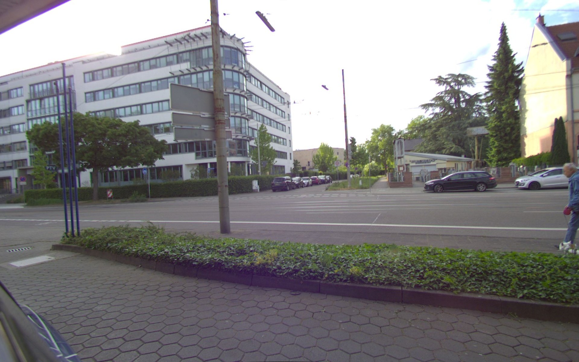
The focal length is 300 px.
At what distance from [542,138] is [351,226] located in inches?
1311

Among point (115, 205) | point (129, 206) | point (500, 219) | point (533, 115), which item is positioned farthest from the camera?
point (533, 115)

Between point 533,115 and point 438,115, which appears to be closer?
point 533,115

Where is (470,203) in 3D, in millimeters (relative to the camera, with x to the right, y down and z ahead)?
(8607, 1078, 13976)

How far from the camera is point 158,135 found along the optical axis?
43.8 metres

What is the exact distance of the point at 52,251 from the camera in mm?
7730

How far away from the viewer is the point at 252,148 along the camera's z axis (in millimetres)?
52466

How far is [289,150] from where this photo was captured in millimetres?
73030

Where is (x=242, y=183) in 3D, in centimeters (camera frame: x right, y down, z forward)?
(-466, 39, 3304)

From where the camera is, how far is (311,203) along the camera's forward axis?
1950cm

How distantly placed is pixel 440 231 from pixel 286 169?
6108 centimetres

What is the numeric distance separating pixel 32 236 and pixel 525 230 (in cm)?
1669

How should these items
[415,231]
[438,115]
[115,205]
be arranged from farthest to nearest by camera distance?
[438,115]
[115,205]
[415,231]

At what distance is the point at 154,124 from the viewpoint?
144ft

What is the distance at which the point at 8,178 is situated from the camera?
54.1 m

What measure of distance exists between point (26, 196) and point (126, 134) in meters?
23.3

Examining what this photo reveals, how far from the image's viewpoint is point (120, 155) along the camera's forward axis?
3087 cm

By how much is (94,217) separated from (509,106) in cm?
4503

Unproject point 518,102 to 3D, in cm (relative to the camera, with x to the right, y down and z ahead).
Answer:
(2932, -950, 3784)

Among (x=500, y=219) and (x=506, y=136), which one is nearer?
(x=500, y=219)

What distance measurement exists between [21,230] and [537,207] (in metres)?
22.3

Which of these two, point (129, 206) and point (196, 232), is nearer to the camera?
point (196, 232)

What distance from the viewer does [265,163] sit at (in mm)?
36229
